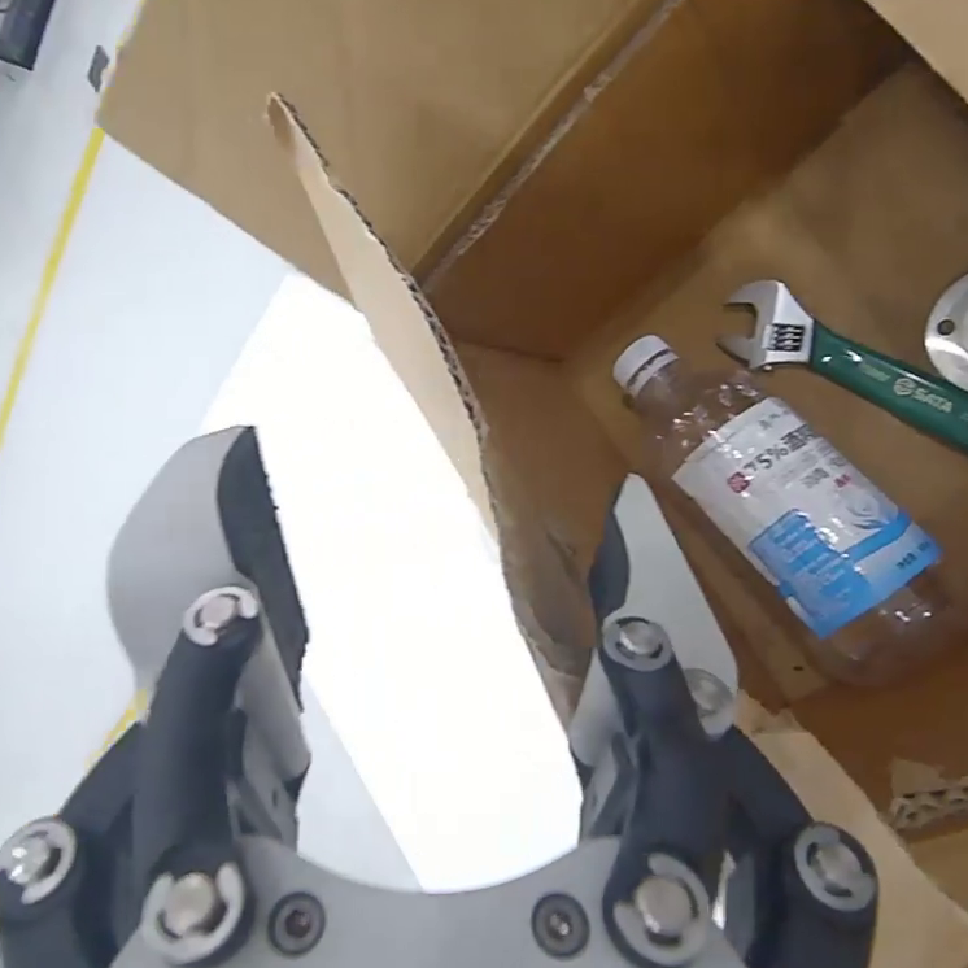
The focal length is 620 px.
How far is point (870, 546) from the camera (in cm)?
24.2
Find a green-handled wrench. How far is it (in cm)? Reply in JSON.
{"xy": [945, 411], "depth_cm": 26.4}
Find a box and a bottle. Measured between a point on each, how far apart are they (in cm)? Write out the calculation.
Box: at (617, 65), depth ≈ 19.7 cm
Bottle: at (847, 559), depth ≈ 24.4 cm
Offset in the image plane ≈ 19.8 cm
Depth offset = 24.4 − 19.7 = 4.7 cm
Total distance = √(offset in the image plane² + depth offset²) = √(19.8² + 4.7²) = 20.4 cm
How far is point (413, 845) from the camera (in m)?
0.480
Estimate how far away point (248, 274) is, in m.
1.502
